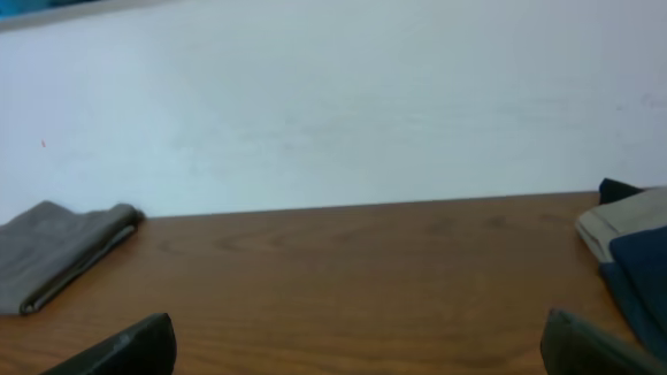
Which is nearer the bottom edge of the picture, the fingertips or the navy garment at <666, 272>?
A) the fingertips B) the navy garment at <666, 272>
A
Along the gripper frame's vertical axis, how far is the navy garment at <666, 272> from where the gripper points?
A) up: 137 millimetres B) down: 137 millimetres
B
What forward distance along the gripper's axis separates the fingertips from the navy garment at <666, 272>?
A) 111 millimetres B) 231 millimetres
B
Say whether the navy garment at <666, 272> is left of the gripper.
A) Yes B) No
B
